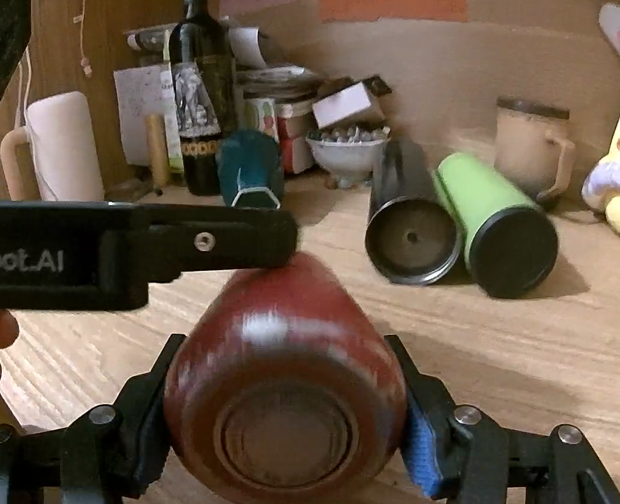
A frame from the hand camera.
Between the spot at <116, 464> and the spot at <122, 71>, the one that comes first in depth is the spot at <116, 464>.
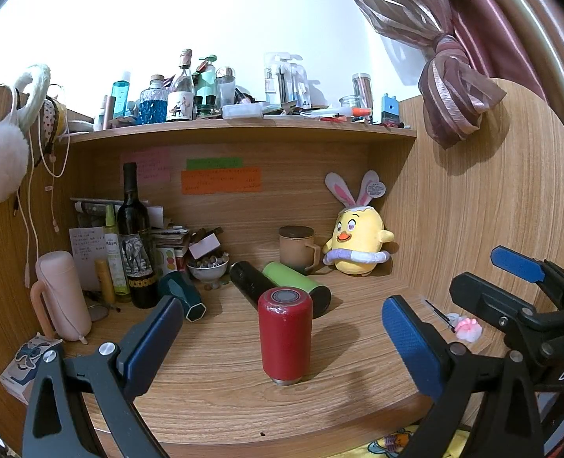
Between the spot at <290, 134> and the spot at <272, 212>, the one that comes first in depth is the spot at <290, 134>.
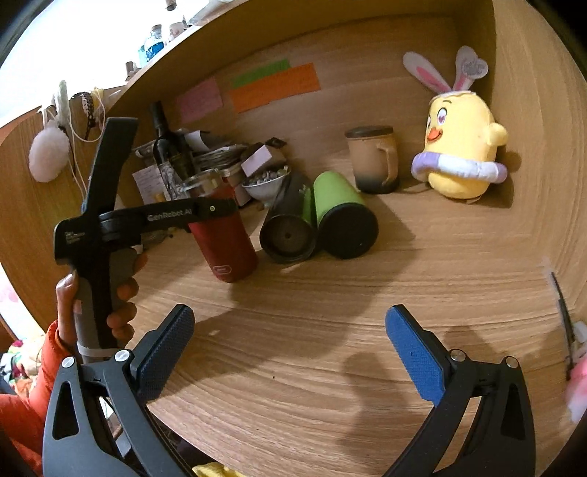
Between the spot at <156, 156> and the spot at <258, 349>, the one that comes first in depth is the spot at <258, 349>.
